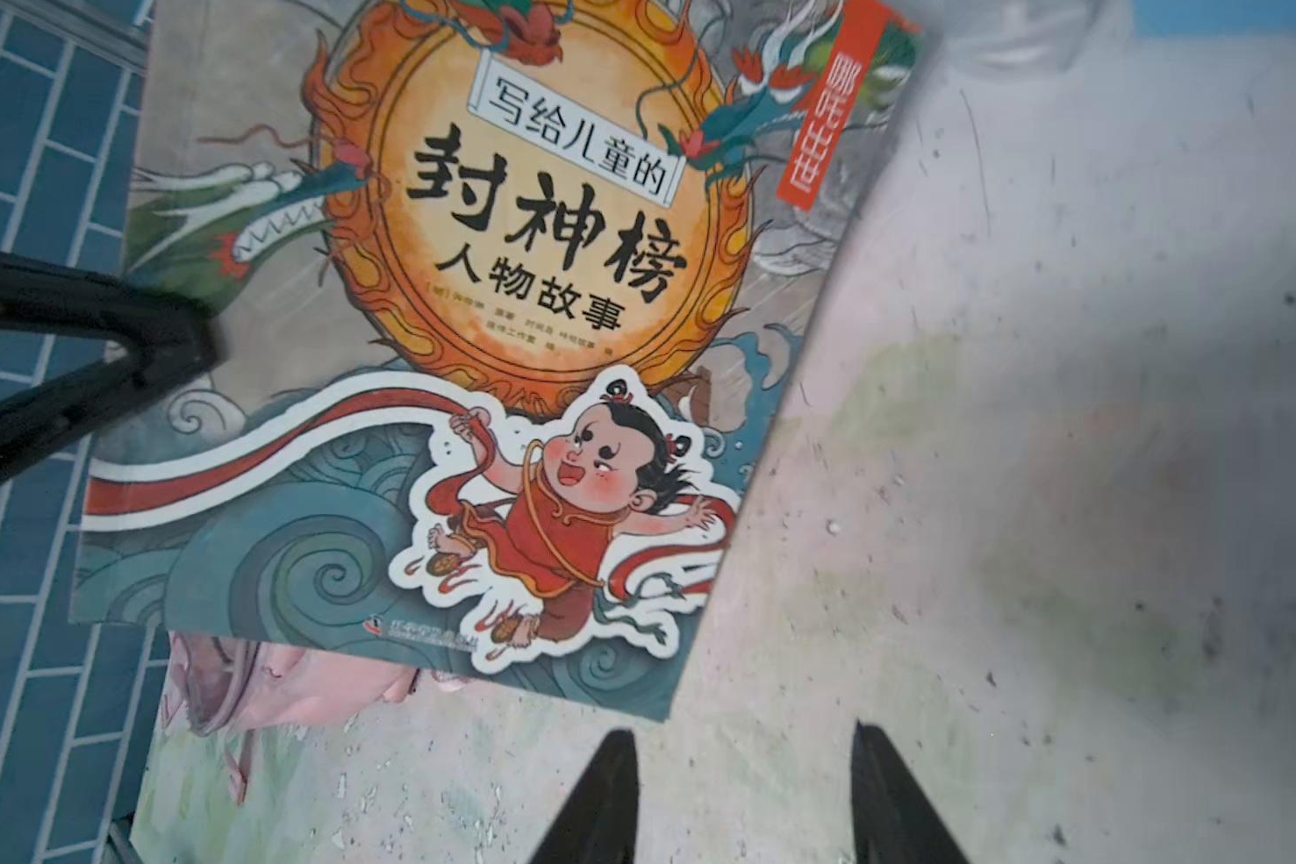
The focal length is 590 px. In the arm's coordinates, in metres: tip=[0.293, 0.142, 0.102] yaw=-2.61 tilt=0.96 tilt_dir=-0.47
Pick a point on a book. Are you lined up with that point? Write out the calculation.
Book: pixel (518, 115)
Spot straight below the gripper: (927, 694)
Gap right in the image ≈ -0.048 m
Gap up in the image ≈ 0.129 m
Image right, in the arm's axes = (cos(yaw), sin(yaw)) = (cos(-2.61), sin(-2.61)) = (-0.862, -0.507)
Image up, in the arm's axes = (-sin(yaw), cos(yaw)) = (0.507, -0.862)
Move = gap right × image right + gap up × image up = -0.048 × (-0.862, -0.507) + 0.129 × (0.507, -0.862) = (0.107, -0.087) m
Target = tip + move = (0.293, 0.142) + (0.107, -0.087) = (0.400, 0.055) m
Length of the move = √(0.107² + (-0.087)²) = 0.138 m
Lined up (within 0.02 m)? 0.138 ≥ 0.02, so no
